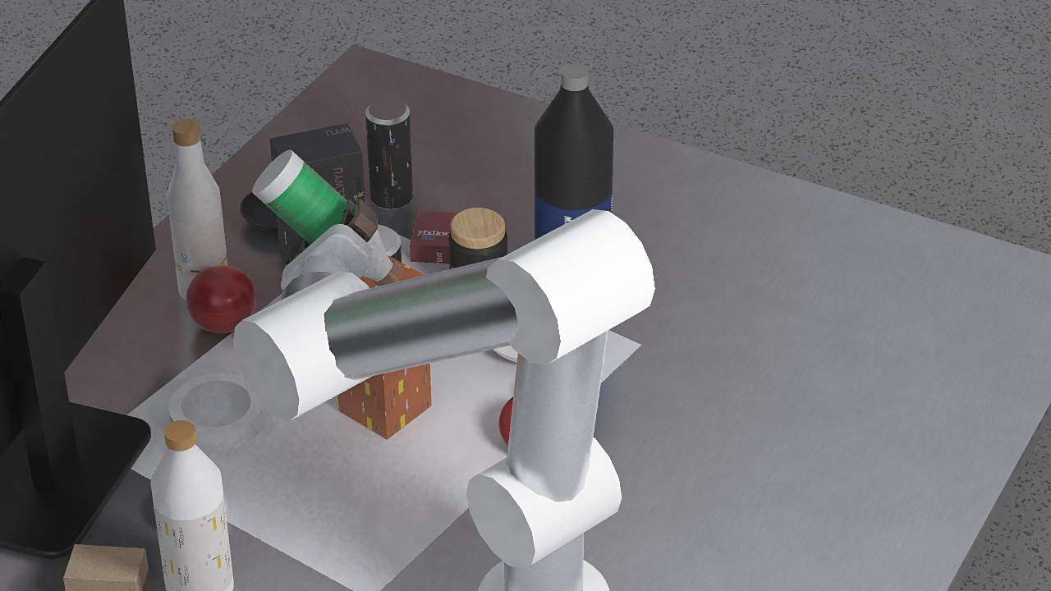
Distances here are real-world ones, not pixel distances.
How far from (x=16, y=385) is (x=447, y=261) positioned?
1.964 feet

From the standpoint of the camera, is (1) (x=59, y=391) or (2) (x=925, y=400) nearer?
(1) (x=59, y=391)

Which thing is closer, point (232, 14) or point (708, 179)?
point (708, 179)

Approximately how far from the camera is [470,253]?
2674mm

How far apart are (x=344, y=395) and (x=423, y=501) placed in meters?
0.166

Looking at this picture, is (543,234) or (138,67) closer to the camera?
(543,234)

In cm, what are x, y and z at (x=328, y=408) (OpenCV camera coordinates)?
(-21.7, 12.5, 261.7)

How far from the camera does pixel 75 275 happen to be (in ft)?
8.204

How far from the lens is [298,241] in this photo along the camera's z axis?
2.752 meters

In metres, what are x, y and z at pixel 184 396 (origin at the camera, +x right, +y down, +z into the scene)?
(-0.374, 0.110, 2.597)

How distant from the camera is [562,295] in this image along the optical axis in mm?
2005

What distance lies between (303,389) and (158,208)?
7.052 ft

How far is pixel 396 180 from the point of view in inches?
112.89

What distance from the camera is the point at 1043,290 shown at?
2.773m

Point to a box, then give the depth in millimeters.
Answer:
[106,569], 2384 millimeters

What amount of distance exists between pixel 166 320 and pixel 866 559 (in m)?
0.858

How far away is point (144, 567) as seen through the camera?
2.409 metres

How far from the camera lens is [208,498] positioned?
7.532 ft
